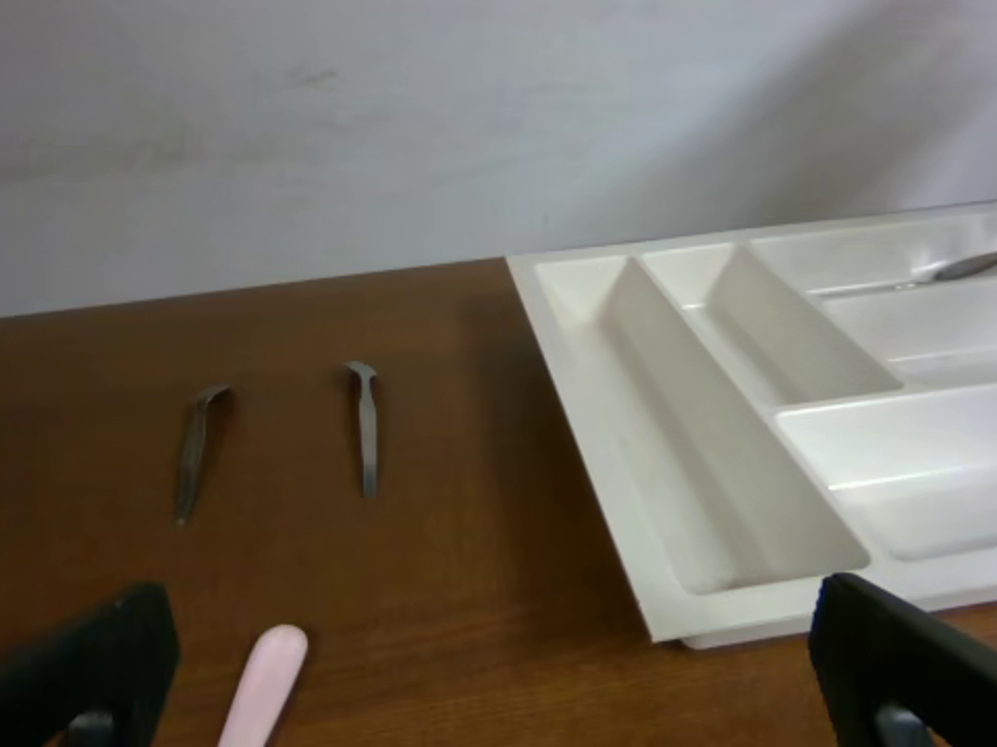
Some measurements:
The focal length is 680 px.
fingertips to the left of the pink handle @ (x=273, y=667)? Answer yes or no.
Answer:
No.
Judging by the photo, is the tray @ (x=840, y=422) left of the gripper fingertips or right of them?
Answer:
Right.
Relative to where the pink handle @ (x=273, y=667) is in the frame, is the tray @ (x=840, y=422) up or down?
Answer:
Up.
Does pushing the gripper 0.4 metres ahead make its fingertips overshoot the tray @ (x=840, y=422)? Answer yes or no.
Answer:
Yes.
